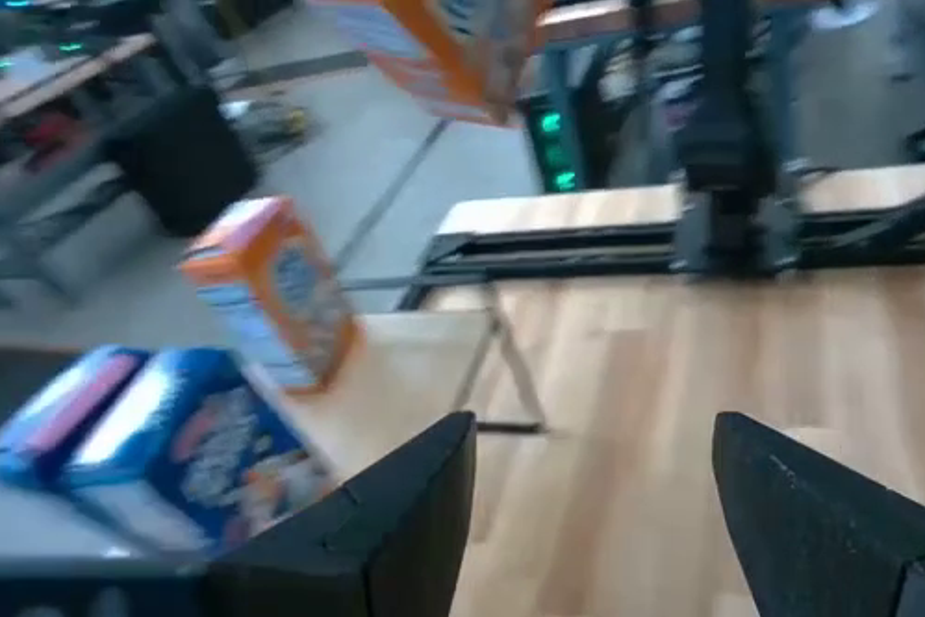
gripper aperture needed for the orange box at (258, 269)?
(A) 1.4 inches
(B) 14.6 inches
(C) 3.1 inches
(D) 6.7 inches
(C)
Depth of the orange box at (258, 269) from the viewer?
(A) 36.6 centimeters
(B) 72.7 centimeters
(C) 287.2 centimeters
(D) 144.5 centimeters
(A)
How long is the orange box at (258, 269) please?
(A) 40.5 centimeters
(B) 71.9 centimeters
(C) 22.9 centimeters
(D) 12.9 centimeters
(D)
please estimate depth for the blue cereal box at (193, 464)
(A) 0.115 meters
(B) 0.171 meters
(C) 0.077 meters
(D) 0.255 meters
(D)
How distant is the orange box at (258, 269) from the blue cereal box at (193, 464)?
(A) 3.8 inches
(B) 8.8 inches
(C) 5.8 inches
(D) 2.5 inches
(C)
